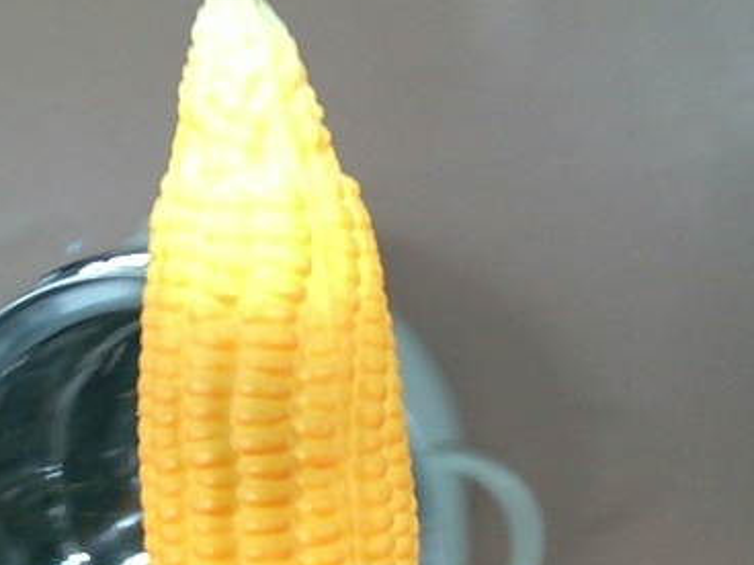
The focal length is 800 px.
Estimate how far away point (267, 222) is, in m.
0.117
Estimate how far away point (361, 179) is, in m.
0.418
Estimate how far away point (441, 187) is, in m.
0.412
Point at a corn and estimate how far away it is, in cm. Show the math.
Pixel: (273, 432)
Endpoints: (139, 437), (404, 416)
Size in the image = sqrt((404 - 139)**2 + (437 - 416)**2) = 266 px
Physical size ~ 4.2 cm
Distance from the camera = focal length * physical size / size in the image = 800 * 4.2 / 266 = 12.6 cm
